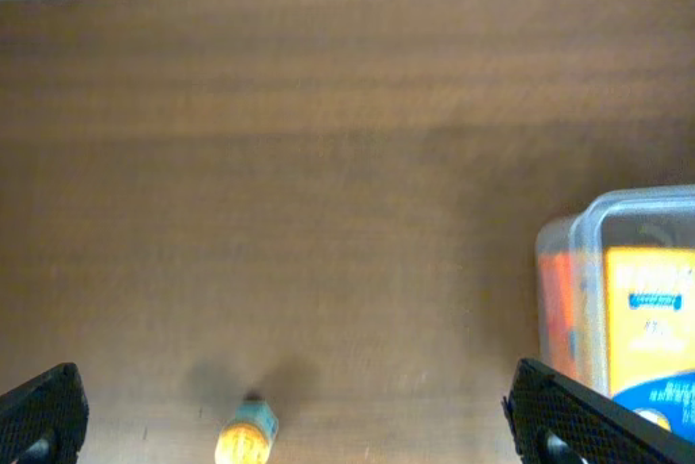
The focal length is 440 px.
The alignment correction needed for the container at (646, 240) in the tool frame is 23.2 centimetres to the right and 6.3 centimetres down.
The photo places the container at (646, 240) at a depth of 29.4 centimetres.
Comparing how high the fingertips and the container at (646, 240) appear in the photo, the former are lower.
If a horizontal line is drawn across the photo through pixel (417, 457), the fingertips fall above it.
